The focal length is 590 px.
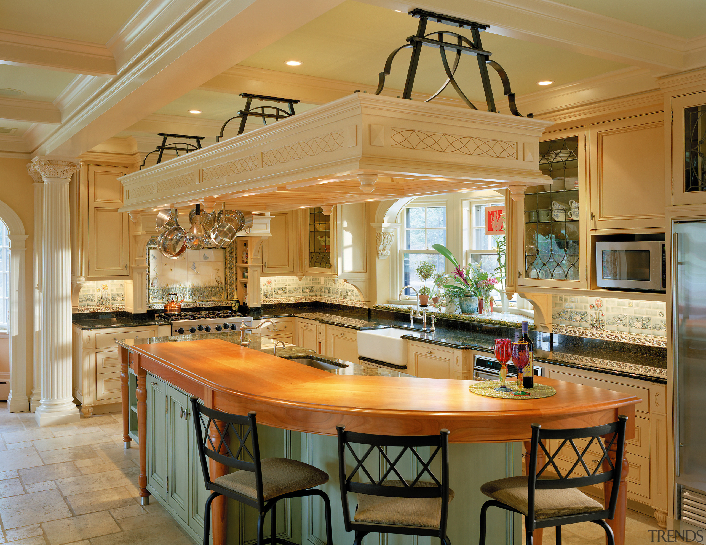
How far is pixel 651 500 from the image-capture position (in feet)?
12.4

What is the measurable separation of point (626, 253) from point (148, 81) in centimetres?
323

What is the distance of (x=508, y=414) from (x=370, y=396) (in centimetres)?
66

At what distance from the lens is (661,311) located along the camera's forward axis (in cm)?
428

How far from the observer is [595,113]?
13.6 ft

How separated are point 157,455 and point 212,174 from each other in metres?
1.98

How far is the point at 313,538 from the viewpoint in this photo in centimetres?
324

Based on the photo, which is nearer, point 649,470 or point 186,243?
point 649,470

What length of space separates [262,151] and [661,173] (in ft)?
8.82

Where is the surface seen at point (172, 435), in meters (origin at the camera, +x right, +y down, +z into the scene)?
(-1.15, 1.03, 3.77)

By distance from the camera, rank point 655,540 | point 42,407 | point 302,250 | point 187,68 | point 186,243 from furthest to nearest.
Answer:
point 302,250 → point 42,407 → point 186,243 → point 655,540 → point 187,68

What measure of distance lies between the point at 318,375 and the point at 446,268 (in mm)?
3473

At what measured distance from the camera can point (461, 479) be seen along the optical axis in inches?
107

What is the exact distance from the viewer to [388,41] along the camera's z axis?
3.30 metres

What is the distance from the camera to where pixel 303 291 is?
27.1 ft

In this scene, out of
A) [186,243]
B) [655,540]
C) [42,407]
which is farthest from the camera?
[42,407]

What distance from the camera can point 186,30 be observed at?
2654 millimetres

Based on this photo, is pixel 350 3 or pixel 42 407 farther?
pixel 42 407

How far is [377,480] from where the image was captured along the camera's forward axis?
9.09 ft

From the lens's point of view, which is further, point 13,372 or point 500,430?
point 13,372

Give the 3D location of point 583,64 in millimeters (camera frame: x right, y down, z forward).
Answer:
(1467, -1324, 3766)

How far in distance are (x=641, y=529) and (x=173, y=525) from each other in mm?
2976

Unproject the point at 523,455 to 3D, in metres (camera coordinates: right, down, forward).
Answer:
(1.01, 1.09, 3.53)
